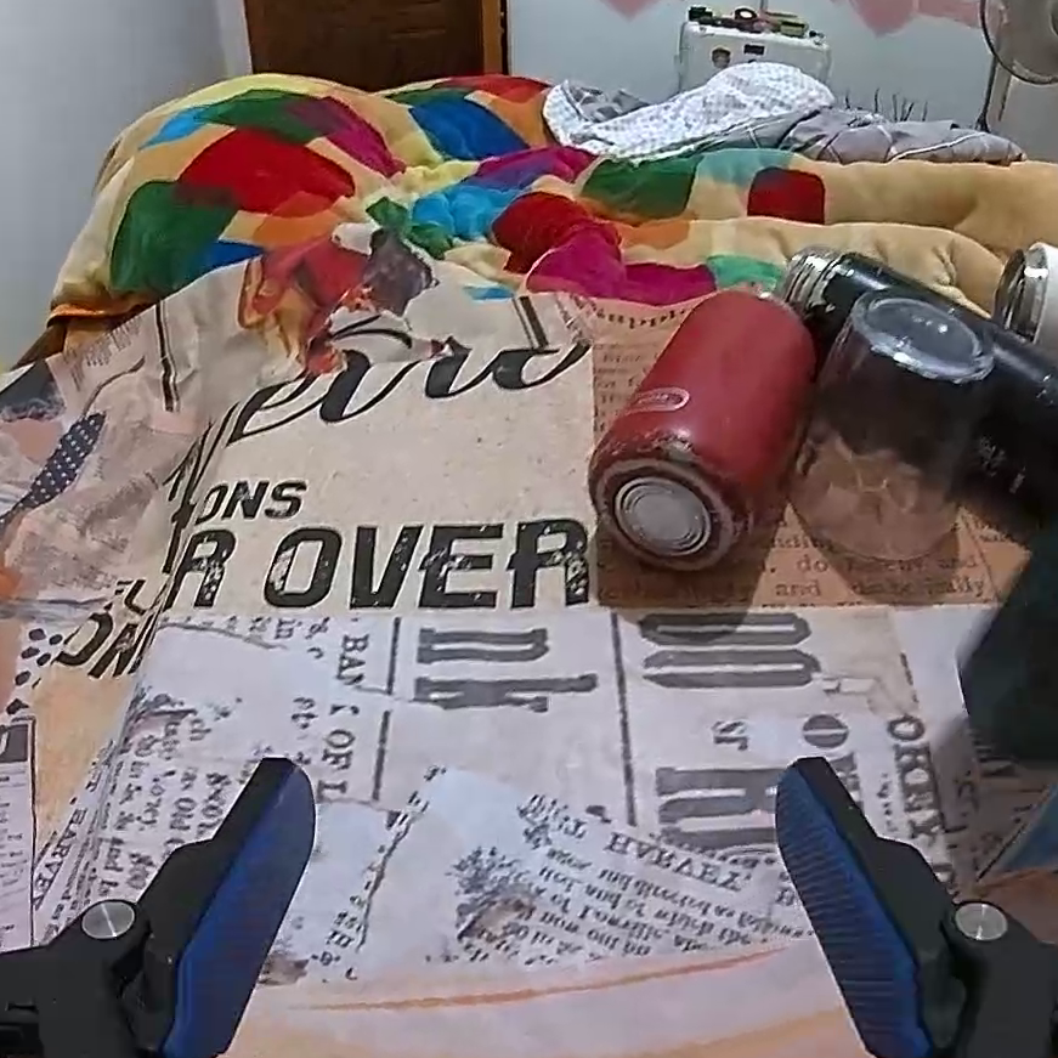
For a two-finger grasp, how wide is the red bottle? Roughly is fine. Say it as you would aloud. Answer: Six centimetres
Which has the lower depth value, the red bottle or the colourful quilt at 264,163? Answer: The red bottle
